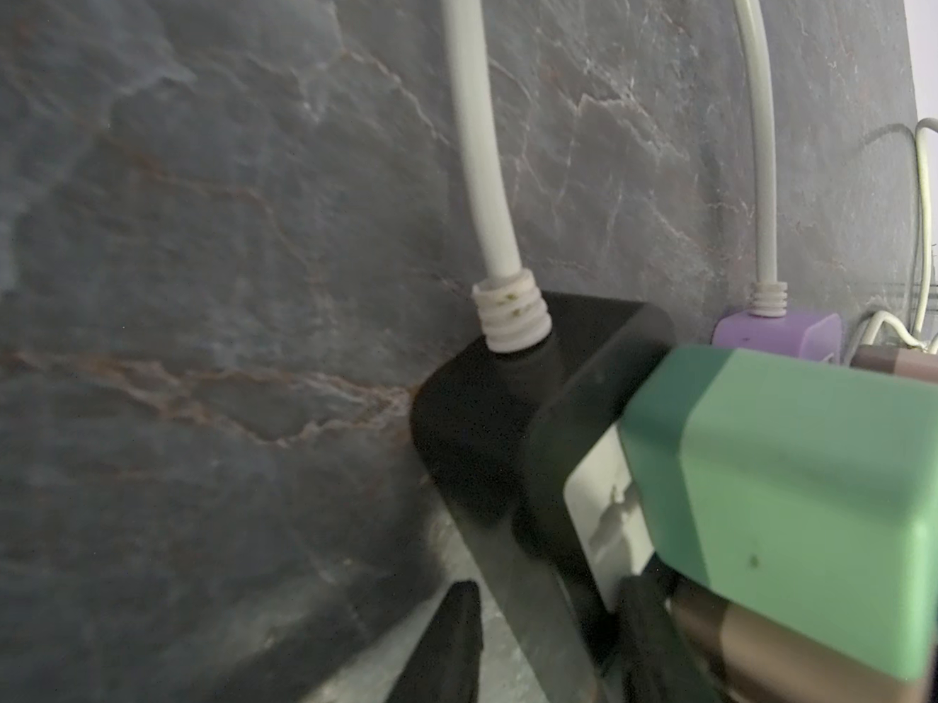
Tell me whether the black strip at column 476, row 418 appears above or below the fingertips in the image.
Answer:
Above.
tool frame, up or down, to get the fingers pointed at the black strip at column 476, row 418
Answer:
Up.
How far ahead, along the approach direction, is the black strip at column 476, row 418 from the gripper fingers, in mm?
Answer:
6 mm.
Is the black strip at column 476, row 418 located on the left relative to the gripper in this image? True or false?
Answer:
True.
